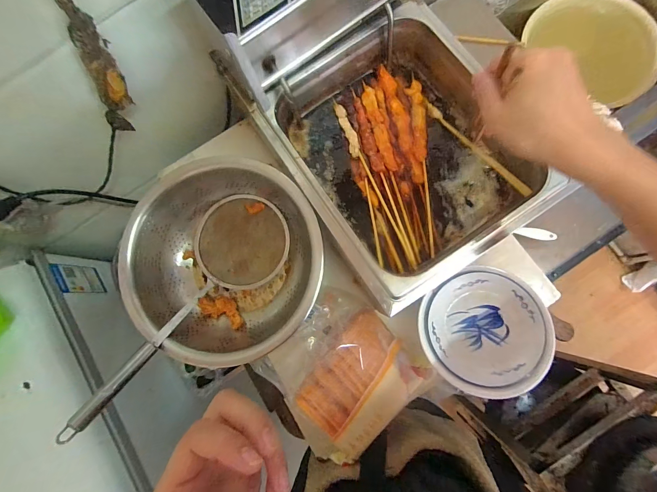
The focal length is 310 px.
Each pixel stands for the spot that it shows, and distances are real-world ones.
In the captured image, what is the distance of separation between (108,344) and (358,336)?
519 mm

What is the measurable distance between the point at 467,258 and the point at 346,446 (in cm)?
29.6

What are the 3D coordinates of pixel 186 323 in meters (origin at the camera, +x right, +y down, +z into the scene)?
(-0.199, 0.108, 0.433)

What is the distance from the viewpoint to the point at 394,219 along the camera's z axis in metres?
0.429

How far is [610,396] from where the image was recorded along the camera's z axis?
74.6 centimetres

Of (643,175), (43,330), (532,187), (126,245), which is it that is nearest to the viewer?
(643,175)

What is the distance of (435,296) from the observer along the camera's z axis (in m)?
0.433

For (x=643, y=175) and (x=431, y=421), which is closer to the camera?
(x=643, y=175)

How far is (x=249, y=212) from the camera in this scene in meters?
0.468

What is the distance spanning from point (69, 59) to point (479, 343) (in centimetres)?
67.2

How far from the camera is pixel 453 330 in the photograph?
1.401 ft

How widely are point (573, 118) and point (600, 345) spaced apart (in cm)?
138.7

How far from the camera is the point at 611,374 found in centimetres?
73.7

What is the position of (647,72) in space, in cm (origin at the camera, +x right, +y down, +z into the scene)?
(74.7, -40.6, 72.3)

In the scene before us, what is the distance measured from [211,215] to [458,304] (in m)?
0.385

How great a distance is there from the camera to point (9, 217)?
1.628ft

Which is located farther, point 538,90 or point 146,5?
point 146,5

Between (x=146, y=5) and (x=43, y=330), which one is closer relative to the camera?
(x=146, y=5)

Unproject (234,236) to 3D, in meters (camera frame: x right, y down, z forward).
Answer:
(-0.145, -0.015, 0.477)

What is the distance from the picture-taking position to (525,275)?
1.663 ft

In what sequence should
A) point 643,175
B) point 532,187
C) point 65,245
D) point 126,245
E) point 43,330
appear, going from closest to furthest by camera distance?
point 643,175 → point 532,187 → point 126,245 → point 43,330 → point 65,245

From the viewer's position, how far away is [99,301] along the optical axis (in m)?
0.648

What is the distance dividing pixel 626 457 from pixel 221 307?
765 mm
